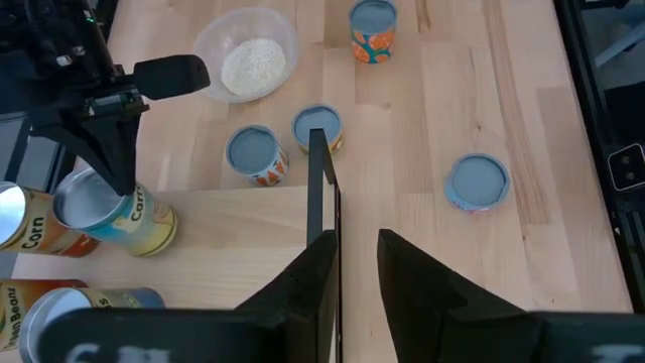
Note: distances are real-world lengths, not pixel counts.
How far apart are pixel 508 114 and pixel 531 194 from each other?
108mm

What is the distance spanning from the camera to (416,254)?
3.34 inches

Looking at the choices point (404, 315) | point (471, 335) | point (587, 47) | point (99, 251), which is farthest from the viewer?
point (587, 47)

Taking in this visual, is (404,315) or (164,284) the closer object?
(404,315)

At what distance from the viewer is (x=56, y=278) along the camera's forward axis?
0.388m

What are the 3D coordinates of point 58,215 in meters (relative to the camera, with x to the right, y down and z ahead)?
(-0.247, 0.028, 0.299)

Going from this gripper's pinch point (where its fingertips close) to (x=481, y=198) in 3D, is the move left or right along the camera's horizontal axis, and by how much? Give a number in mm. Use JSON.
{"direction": "right", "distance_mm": 165}

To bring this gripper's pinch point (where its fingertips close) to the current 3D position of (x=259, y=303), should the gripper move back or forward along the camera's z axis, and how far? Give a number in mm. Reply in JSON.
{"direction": "back", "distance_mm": 49}

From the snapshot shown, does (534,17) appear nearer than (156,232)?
No

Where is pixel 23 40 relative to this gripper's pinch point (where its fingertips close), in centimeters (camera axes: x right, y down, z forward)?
(-20.4, -11.2, 9.8)

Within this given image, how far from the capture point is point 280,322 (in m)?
0.036

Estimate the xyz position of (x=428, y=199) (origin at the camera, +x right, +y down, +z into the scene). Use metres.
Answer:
(0.126, 0.017, 0.399)

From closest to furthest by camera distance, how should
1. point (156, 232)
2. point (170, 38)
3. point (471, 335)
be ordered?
point (471, 335) → point (156, 232) → point (170, 38)

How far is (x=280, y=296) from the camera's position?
0.062m

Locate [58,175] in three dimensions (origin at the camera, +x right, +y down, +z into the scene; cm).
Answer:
(-39.0, -1.3, 47.2)

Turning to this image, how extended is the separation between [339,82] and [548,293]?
1.199 feet

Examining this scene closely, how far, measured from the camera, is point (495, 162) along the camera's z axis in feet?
1.220

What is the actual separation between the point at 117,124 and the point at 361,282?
0.954 feet

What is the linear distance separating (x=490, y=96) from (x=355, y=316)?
32.9 cm

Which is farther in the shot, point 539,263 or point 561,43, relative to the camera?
point 561,43

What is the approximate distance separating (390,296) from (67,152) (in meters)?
0.573

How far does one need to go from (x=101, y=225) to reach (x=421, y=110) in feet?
1.265

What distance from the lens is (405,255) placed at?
8.3 cm

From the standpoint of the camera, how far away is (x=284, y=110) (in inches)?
18.34

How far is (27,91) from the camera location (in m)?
0.227

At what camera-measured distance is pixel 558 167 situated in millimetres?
390

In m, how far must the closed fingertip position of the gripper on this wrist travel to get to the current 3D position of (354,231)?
0.293
